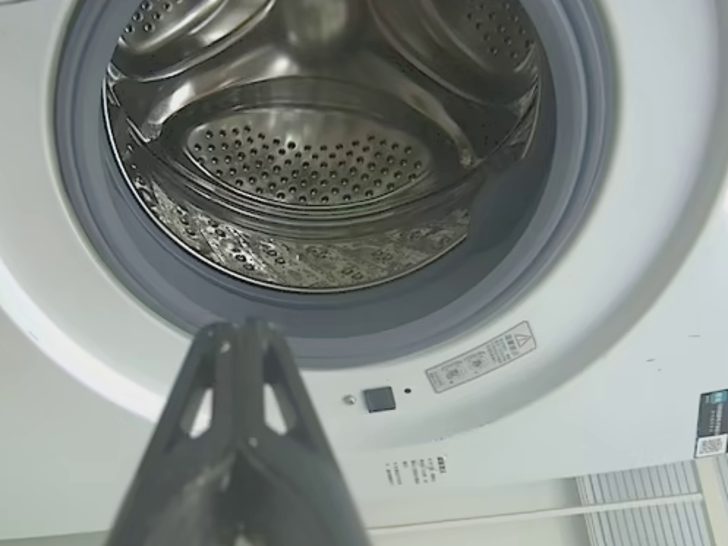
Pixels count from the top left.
From the lens, point (309, 305) is about 557 millimetres away.
The estimated depth of point (558, 204) from the camera is 483 millimetres.
The distance separating point (309, 305) and point (21, 529) is roughly 357 millimetres.
Of point (98, 277) and point (21, 529), the one in front from the camera's view is point (98, 277).
The segment joining point (639, 201) and point (306, 292) has a length of 232 millimetres.
The distance from the camera to point (639, 201) is 478 millimetres.
